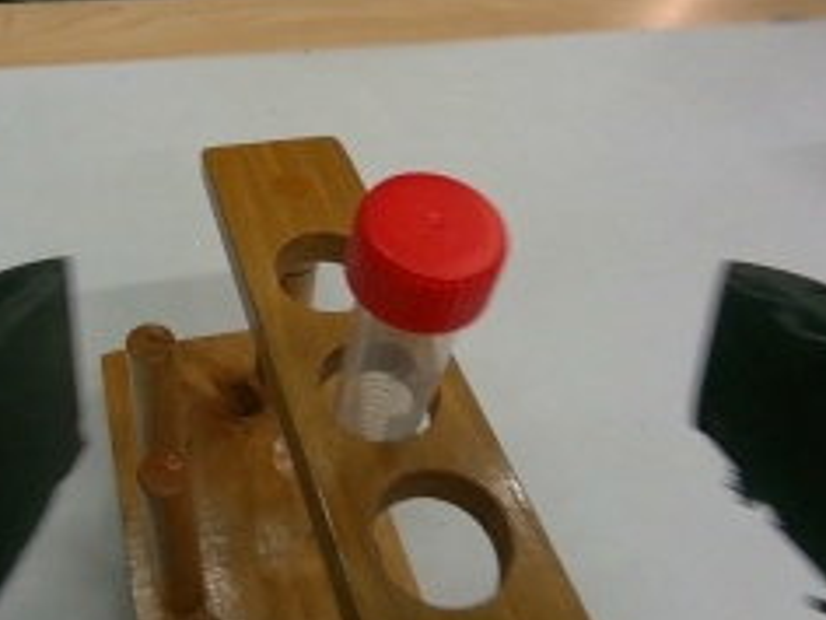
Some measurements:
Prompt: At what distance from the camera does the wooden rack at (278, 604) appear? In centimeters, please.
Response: about 17.9 cm

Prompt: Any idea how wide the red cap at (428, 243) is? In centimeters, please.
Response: about 1.9 cm

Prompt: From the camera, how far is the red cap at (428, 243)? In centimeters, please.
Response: about 9.7 cm

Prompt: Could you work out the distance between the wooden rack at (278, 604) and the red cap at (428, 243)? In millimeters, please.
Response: about 118 mm

